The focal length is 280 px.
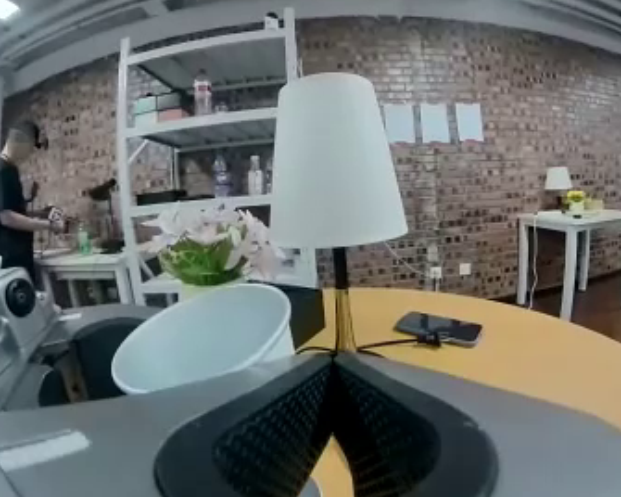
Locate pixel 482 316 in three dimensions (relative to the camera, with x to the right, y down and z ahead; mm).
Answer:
(337, 141, 492)

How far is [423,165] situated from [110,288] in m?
2.656

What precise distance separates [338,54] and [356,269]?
1.547 metres

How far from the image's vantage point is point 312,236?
0.833ft

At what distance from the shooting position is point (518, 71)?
1.601 meters

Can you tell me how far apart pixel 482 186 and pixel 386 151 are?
197.5 cm

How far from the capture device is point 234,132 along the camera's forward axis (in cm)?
153.8

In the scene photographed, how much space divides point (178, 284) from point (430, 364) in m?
1.345

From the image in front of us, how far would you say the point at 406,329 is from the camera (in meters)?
0.475

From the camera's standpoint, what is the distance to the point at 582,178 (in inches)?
67.95

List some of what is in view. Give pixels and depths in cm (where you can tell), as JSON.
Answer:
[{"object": "phone", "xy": [434, 329], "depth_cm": 45.2}, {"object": "held cup", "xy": [201, 332]}]

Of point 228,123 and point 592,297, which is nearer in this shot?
point 228,123

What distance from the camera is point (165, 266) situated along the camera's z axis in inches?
16.17

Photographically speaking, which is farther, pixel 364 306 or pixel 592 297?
pixel 592 297

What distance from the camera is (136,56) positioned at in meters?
1.192

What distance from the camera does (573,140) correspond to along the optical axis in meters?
1.666

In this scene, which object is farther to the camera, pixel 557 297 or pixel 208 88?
pixel 557 297

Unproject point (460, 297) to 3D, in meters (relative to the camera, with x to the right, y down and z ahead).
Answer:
(0.349, 0.122, 0.601)
